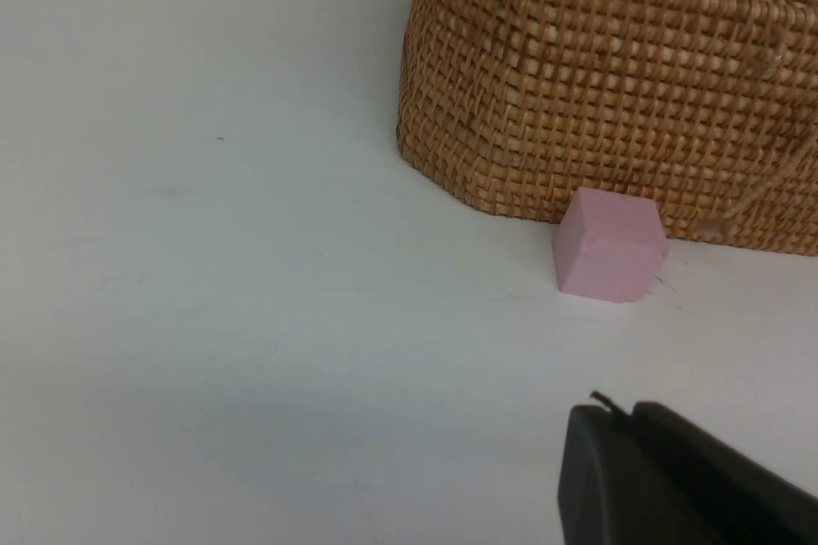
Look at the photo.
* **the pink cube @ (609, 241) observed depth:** 28 cm.
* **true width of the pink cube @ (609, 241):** 5 cm.
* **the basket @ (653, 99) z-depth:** 29 cm.
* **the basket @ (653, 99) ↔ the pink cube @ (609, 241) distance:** 6 cm.
